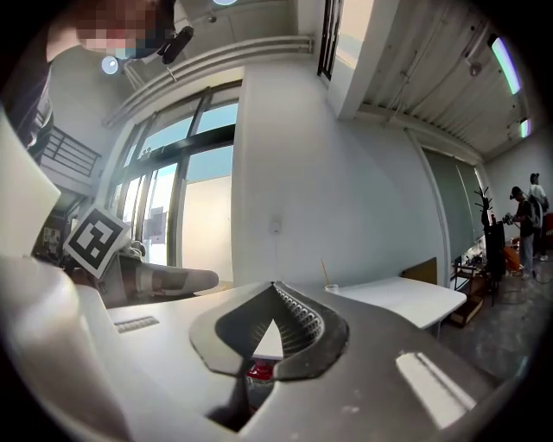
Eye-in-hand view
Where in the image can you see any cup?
(x=332, y=287)
